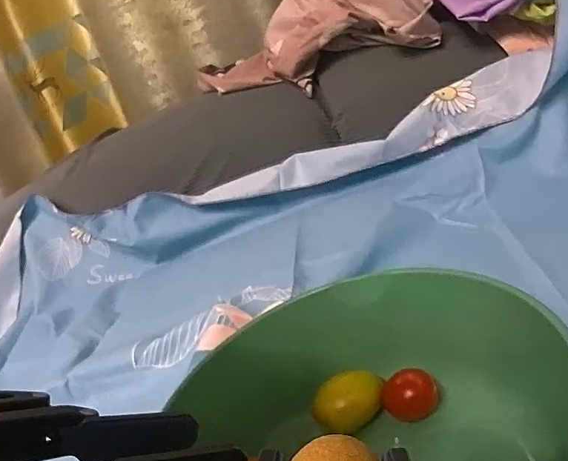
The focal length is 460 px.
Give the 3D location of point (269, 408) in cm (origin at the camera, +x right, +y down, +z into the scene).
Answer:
(-1.0, 10.6, 26.0)

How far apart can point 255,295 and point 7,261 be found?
0.51m

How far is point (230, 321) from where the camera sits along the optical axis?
0.37m

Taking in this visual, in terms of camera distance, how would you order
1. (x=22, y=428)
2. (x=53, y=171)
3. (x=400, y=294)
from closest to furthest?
(x=22, y=428), (x=400, y=294), (x=53, y=171)

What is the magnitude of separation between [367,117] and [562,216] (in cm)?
30.3

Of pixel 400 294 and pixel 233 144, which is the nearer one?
pixel 400 294

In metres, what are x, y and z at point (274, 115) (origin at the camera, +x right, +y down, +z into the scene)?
(-0.016, -0.167, 0.649)

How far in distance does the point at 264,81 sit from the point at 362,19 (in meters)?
0.17

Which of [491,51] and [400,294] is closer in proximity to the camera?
[400,294]

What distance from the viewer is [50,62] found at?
98.7cm

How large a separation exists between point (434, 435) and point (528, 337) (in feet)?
0.27

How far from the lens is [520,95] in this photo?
49.9 cm

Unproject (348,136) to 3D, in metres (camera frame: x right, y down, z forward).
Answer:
(0.087, -0.133, 0.628)

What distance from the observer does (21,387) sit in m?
0.47

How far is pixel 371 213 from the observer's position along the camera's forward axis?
1.670 feet

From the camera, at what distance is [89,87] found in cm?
105.2

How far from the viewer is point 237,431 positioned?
0.801 ft

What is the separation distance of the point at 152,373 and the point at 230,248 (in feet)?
0.77

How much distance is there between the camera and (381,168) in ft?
1.93

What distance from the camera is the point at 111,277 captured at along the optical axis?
664 mm

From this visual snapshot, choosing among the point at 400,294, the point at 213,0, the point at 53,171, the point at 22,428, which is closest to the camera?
the point at 22,428

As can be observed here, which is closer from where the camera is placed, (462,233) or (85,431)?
(85,431)

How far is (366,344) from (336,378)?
0.03 meters
